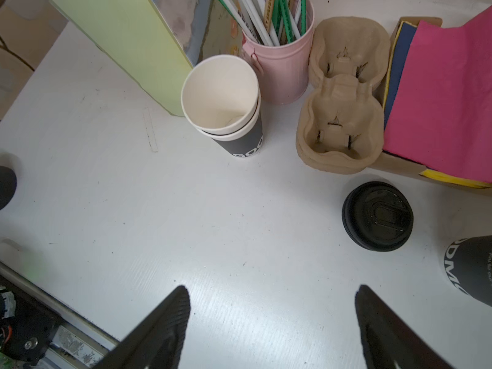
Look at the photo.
If the black lid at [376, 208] were picked up and set down at the pink napkin at [465, 124], it would have traveled across the image to the right.
In this shot, the vertical image direction of the black lid with respect to the pink napkin at [465, 124] is down.
